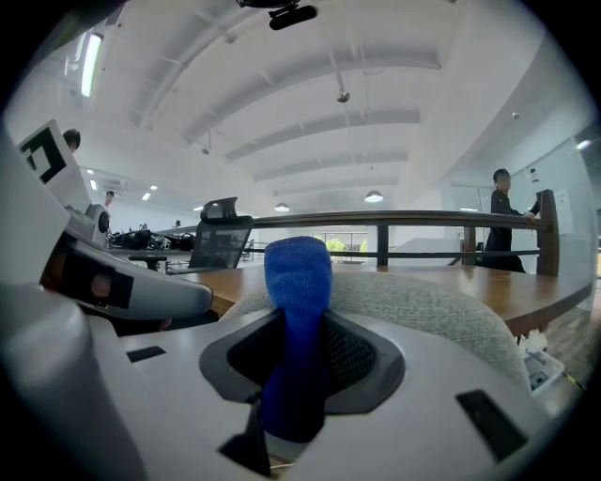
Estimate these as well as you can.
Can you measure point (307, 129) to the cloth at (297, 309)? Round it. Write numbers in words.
three hundred ninety-nine centimetres
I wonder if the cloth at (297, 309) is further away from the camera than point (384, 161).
no
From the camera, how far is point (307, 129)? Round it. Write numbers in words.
two hundred ninety-seven centimetres
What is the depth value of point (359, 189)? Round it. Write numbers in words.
five hundred eleven centimetres
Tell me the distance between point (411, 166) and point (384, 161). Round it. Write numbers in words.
eighty-two centimetres
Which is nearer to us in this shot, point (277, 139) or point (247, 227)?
point (247, 227)
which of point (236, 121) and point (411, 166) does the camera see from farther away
point (411, 166)
